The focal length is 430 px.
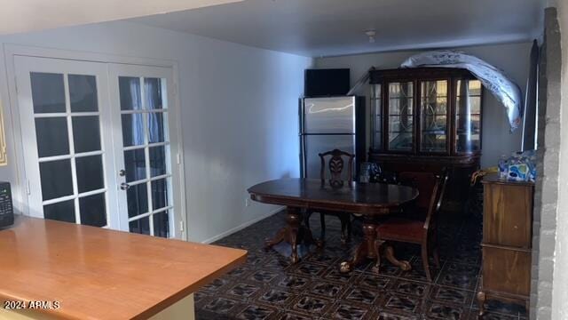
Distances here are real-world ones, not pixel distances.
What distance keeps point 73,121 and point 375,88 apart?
397 centimetres

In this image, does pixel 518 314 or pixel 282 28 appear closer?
pixel 518 314

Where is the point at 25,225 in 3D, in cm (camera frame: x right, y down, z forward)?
(-149, 38, 247)

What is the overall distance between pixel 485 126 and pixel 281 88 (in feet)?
9.04

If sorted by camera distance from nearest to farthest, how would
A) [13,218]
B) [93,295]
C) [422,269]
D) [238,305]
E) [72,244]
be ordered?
[93,295] → [72,244] → [13,218] → [238,305] → [422,269]

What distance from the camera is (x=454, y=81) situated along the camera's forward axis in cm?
536

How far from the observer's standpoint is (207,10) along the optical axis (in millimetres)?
3197

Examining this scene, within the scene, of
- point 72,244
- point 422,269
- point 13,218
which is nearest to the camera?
point 72,244

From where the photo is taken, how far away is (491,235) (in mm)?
2881

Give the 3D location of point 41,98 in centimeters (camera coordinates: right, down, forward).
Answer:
(-167, -42, 295)

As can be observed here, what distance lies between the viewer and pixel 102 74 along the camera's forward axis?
3352 millimetres

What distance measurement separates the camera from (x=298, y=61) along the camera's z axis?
6.28 m

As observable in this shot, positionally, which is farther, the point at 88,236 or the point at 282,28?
the point at 282,28

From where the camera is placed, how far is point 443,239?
4.64 m

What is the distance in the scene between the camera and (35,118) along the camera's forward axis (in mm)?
2926

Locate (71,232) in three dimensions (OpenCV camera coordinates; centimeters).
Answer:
(-114, 39, 229)

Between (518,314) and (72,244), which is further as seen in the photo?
(518,314)

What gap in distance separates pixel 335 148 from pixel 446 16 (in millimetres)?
2616

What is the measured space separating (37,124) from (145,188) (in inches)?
44.3

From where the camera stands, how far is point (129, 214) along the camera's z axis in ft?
12.1

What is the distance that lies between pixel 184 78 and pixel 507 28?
3.26 metres

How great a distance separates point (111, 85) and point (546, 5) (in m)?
3.36

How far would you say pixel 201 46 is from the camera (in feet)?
14.4
